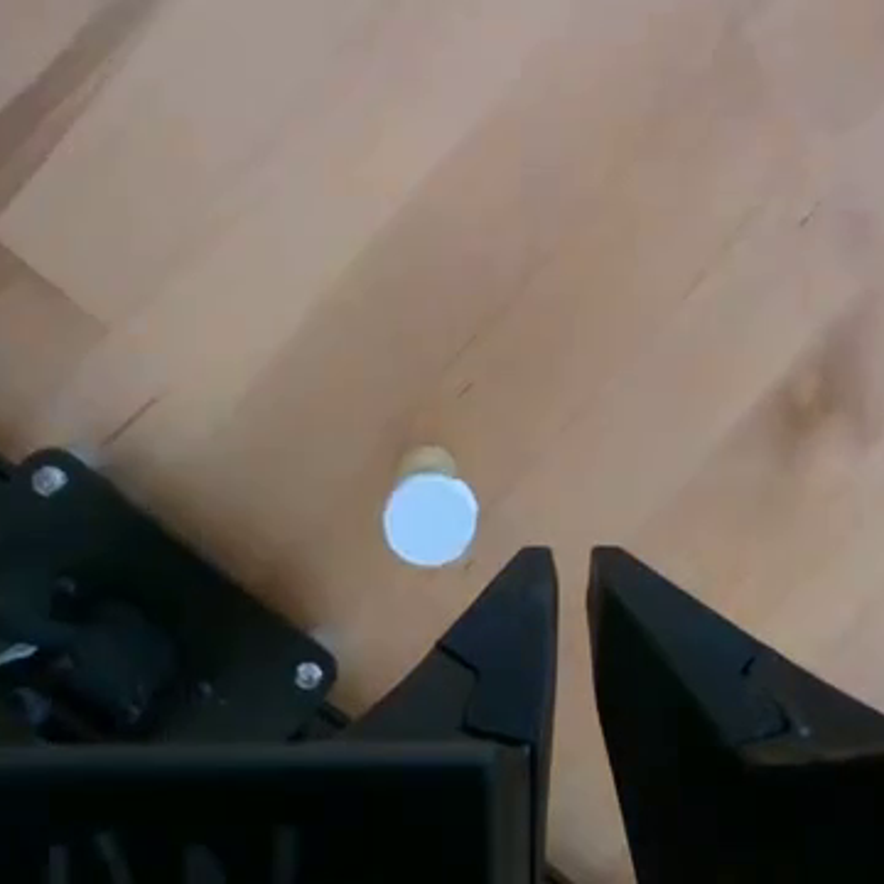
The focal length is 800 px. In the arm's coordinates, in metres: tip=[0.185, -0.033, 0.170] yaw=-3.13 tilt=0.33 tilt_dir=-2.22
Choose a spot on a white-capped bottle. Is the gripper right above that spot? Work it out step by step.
White-capped bottle: at (430, 519)
Where the gripper would land: (441, 483)
Gap right in the picture ≈ -0.003 m
Gap up in the picture ≈ -0.010 m
Picture right, in the arm's axes = (cos(yaw), sin(yaw)) = (cos(-3.13), sin(-3.13)) = (-1.000, -0.012)
Picture up, in the arm's axes = (-sin(yaw), cos(yaw)) = (0.012, -1.000)
Move = gap right × picture right + gap up × picture up = -0.003 × (-1.000, -0.012) + (-0.010) × (0.012, -1.000) = (0.003, 0.010) m
Target = tip + move = (0.185, -0.033) + (0.003, 0.010) = (0.188, -0.023) m
Distance to move = √(0.003² + 0.010²) = 0.010 m
Lined up (within 0.02 m)? 0.010 < 0.02, so yes
